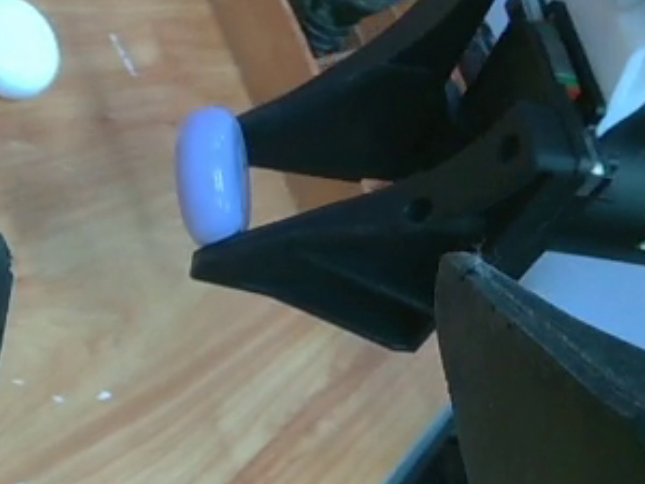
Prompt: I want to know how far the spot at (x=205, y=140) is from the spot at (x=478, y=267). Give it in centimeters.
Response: Looks like 15.3cm.

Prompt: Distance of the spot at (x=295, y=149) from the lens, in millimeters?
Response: About 314mm from the camera.

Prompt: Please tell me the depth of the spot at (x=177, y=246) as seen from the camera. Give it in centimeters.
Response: Somewhere near 44.4cm.

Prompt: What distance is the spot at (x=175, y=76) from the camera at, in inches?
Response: 19.0in from the camera.

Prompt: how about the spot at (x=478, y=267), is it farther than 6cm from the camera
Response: yes

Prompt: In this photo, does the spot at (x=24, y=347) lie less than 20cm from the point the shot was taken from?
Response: no

